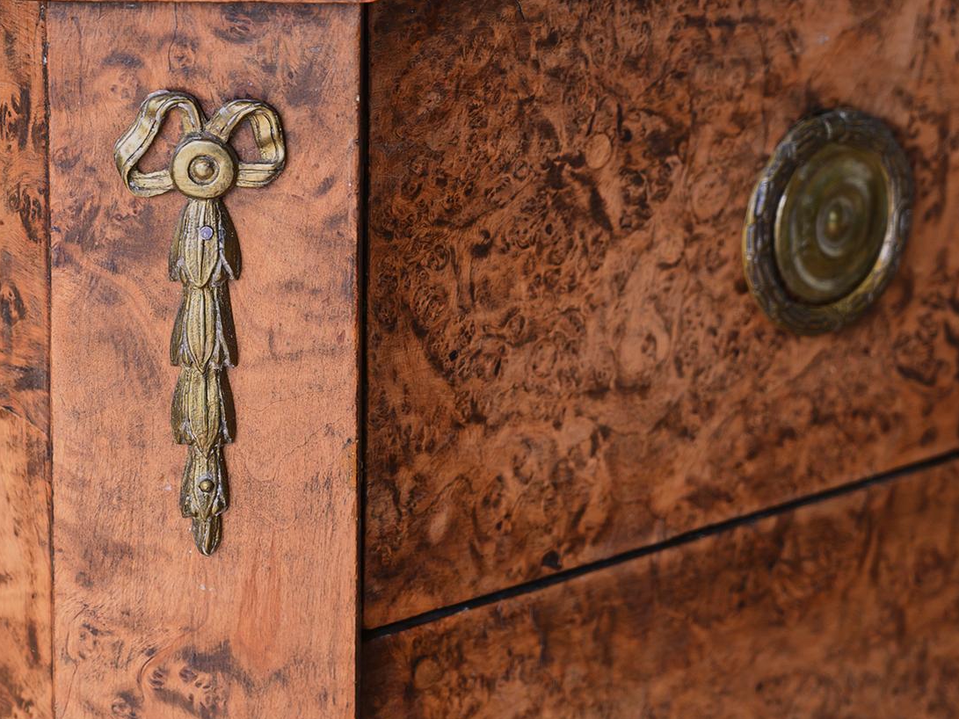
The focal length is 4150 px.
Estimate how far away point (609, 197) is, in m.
0.965
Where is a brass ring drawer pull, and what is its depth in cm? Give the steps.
Pixel: (828, 221)
Edges: (797, 332), (860, 112)
Size in the image = sqrt((860 - 797)^2 + (332 - 112)^2) = 229 px
True size: about 5.5 cm
Depth = focal length * true size / size in the image = 4150 * 5.5 / 229 = 99.7 cm
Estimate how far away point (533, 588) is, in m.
0.989
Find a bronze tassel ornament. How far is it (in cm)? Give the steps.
Pixel: (201, 273)
Edges: (192, 98), (201, 550)
Size in the image = sqrt((201 - 192)^2 + (550 - 98)^2) = 452 px
True size: about 9.9 cm
Depth = focal length * true size / size in the image = 4150 * 9.9 / 452 = 90.9 cm
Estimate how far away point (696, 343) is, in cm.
99.4
